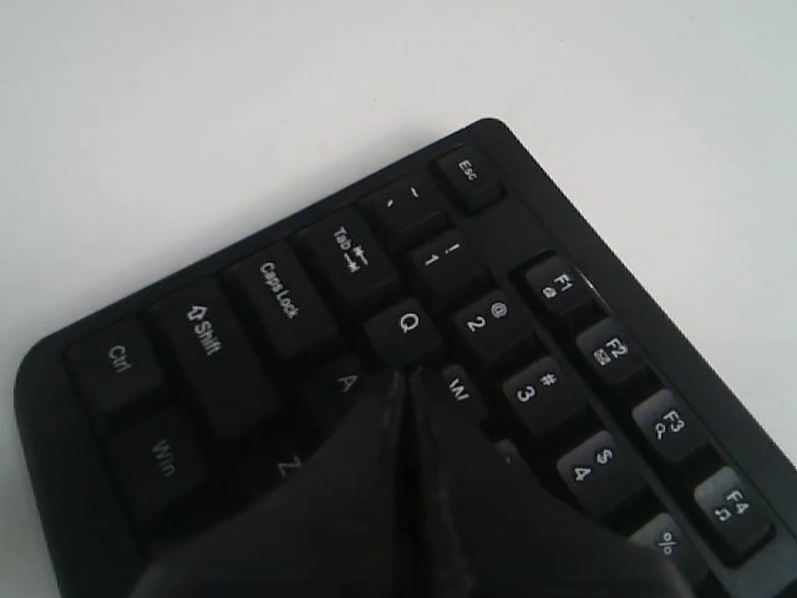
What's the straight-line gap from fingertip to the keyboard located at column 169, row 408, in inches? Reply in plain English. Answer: Measured at the fingertips, my distance to the keyboard located at column 169, row 408 is 2.1 in.
